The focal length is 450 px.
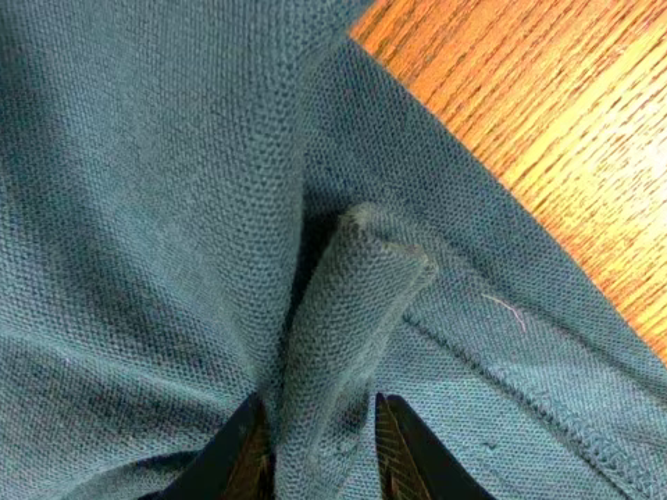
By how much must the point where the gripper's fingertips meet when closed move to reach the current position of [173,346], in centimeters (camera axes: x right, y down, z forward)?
(-3.8, -1.1, 1.3)

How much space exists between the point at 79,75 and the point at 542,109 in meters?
0.097

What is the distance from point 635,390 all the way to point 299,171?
100 mm

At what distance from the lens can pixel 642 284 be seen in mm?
108

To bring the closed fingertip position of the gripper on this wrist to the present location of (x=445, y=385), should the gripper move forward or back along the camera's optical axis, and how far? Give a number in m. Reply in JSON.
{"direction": "forward", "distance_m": 0.019}

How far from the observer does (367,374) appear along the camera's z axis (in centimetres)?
10.6

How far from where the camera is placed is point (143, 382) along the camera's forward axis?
0.113 m

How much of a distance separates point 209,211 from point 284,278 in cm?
2.0

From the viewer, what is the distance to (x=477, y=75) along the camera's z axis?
0.305 feet

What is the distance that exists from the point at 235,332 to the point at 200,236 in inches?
0.88

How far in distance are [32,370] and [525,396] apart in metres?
0.125

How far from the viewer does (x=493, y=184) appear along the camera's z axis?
0.098m

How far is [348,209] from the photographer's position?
0.323 feet

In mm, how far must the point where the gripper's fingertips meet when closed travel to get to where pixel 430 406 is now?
34

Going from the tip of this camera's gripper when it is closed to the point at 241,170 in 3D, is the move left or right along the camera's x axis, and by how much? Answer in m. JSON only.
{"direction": "left", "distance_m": 0.017}

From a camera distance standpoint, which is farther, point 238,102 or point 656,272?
point 656,272

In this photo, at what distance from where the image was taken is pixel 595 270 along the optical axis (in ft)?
0.350

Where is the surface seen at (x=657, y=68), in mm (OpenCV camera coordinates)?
(67, -37, 92)

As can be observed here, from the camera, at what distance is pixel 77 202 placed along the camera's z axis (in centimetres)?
10.0

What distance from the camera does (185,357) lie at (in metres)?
0.109

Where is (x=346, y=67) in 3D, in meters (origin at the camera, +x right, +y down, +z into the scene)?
(0.003, -0.037, 0.090)

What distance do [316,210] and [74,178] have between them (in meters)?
0.054

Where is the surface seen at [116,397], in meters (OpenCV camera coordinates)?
(-0.056, 0.038, 0.115)
